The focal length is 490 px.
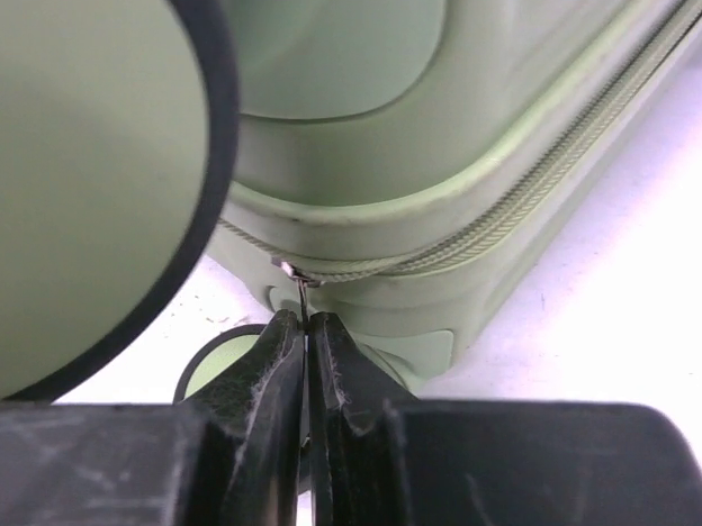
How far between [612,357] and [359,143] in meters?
0.188

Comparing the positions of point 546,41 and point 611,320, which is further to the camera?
point 611,320

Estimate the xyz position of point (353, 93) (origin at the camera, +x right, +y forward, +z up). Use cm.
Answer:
(0.0, 7.1, 2.5)

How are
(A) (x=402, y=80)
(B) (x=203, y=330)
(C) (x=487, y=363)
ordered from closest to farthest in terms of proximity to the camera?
(A) (x=402, y=80) < (C) (x=487, y=363) < (B) (x=203, y=330)

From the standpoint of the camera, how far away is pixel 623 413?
35 millimetres

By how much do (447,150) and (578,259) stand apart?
186 millimetres

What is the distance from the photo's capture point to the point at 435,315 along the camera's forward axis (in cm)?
13.9

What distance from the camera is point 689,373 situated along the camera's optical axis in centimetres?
21.1

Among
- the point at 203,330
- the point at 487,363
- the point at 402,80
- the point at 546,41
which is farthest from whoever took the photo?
the point at 203,330

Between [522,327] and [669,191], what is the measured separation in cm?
11.2

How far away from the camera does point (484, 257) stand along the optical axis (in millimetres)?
118

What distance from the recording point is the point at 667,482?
0.104ft

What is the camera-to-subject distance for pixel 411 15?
2.53 inches

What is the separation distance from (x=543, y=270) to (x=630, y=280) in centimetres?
3.8

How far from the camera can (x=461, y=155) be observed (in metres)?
0.091

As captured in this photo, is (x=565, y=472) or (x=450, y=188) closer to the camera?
(x=565, y=472)

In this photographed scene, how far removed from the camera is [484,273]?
0.126m

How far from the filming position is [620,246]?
247 mm

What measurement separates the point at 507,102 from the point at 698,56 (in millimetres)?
304

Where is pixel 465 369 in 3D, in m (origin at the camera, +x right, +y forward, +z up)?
(0.050, 0.222, -0.047)

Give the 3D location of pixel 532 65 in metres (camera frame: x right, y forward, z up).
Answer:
(0.033, 0.092, 0.036)

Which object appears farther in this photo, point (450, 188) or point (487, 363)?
point (487, 363)
